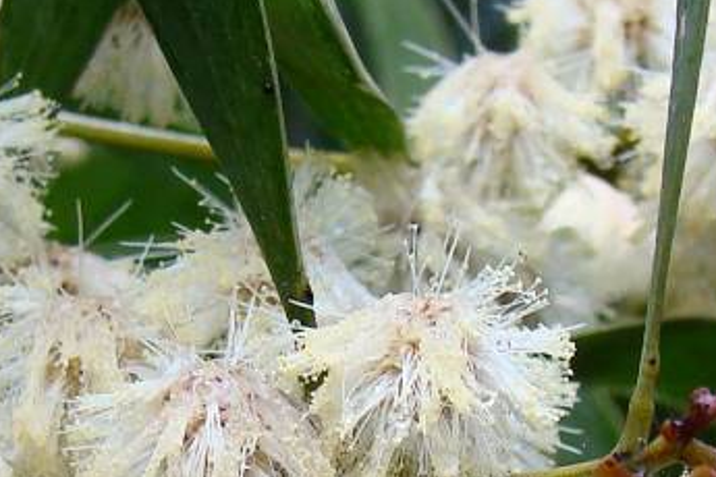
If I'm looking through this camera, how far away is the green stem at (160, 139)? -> Approx. 11.8 cm.
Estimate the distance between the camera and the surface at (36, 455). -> Approx. 10.2 cm.
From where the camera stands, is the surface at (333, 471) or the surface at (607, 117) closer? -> The surface at (333, 471).
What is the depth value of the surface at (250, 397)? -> Approx. 9.7 cm.
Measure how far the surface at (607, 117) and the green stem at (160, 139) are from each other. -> Approx. 1.9 cm.
